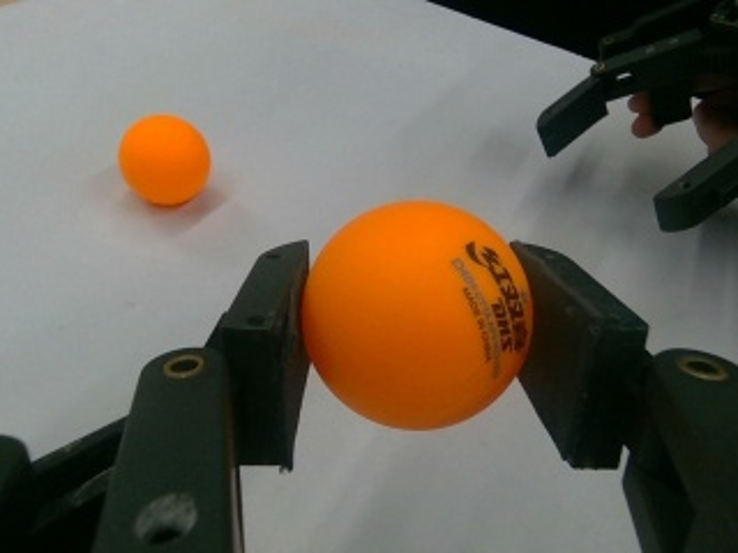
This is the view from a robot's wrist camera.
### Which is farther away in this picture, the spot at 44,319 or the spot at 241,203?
the spot at 241,203

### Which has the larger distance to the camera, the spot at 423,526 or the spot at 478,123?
the spot at 478,123

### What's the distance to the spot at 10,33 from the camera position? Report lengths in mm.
312mm

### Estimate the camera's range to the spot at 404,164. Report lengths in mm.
291mm

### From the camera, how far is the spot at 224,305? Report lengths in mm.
206mm

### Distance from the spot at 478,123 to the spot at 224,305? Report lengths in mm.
216mm

